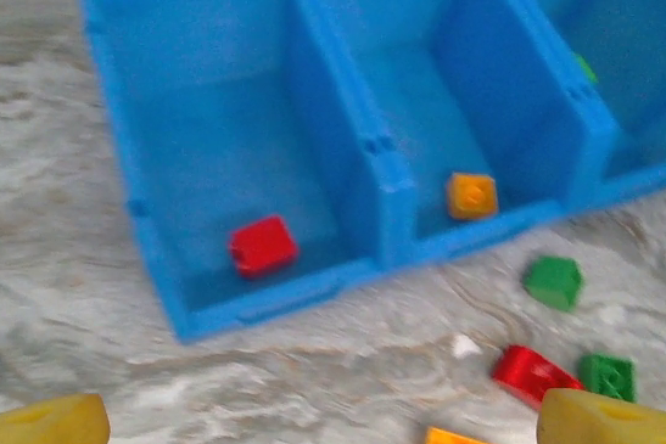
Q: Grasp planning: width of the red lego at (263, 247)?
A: About 1.8 in
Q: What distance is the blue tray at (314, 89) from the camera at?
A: About 13.9 in
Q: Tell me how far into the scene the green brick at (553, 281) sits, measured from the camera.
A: About 14.6 in
